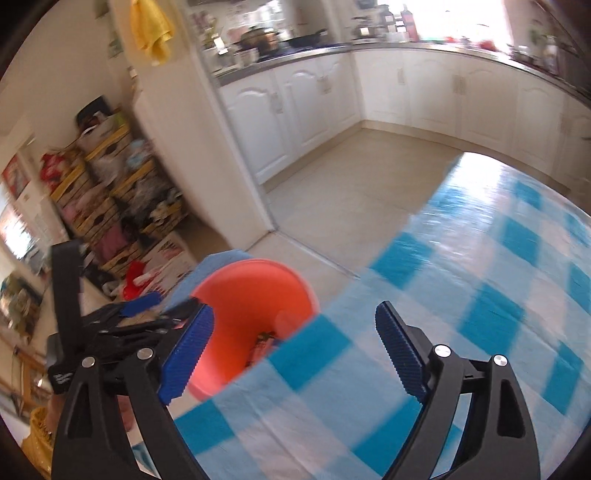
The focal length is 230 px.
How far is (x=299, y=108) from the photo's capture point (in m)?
1.247

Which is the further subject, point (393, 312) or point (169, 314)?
point (169, 314)

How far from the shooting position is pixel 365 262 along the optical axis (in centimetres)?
89.6

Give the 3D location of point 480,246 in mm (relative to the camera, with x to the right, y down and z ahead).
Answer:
(182, 2, 172)

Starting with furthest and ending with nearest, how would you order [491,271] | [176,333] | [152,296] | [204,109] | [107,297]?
[107,297] → [204,109] → [152,296] → [491,271] → [176,333]

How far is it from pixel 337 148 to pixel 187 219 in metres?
1.188

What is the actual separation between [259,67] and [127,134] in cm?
80.2

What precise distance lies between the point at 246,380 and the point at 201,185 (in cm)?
82.8

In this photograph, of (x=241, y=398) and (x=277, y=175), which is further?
(x=277, y=175)

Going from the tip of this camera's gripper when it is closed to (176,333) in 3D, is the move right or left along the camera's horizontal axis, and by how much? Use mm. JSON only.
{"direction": "left", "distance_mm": 52}

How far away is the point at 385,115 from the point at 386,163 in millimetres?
569

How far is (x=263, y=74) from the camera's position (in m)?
0.982

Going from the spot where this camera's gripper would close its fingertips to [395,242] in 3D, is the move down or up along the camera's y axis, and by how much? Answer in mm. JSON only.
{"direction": "up", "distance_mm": 38}

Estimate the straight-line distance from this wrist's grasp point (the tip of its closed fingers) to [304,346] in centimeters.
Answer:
5.1

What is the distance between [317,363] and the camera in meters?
0.149

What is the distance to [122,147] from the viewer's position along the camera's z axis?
88.2cm

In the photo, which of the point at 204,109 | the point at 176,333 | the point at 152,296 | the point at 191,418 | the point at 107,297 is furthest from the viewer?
the point at 107,297

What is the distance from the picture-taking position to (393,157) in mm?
1356

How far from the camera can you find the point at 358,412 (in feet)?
0.383

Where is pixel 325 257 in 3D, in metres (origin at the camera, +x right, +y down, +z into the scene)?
(0.124, 0.052, 0.966)

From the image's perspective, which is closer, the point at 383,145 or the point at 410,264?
the point at 410,264

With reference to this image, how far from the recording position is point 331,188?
4.192 ft

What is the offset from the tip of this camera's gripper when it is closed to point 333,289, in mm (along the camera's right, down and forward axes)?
(138, 135, 724)

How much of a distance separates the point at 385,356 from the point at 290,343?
7.3cm

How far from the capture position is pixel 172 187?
1115 mm

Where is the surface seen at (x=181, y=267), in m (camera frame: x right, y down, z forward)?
(-0.563, 0.111, 1.012)

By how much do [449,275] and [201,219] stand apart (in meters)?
1.302
